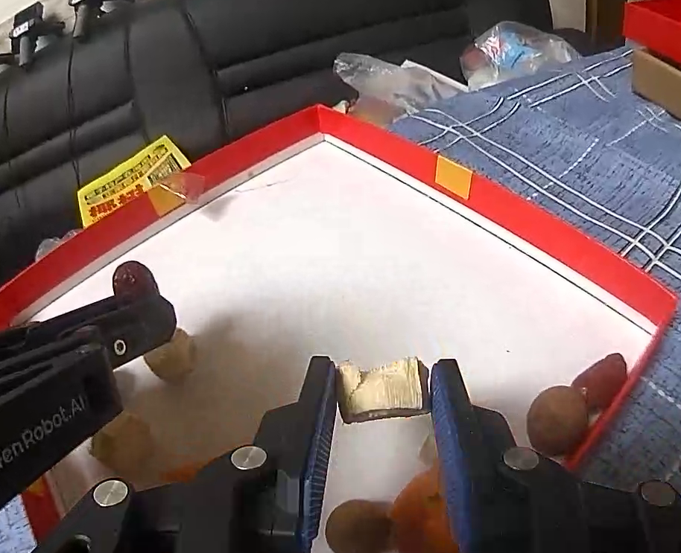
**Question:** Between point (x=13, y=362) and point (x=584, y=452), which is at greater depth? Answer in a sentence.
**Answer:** Point (x=584, y=452), it's more distant.

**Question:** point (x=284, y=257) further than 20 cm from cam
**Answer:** yes

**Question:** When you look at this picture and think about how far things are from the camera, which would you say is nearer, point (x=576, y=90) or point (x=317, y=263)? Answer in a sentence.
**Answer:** That would be point (x=317, y=263).

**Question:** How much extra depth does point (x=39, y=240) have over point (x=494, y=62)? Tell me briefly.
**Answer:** Looks like 17.0 cm.

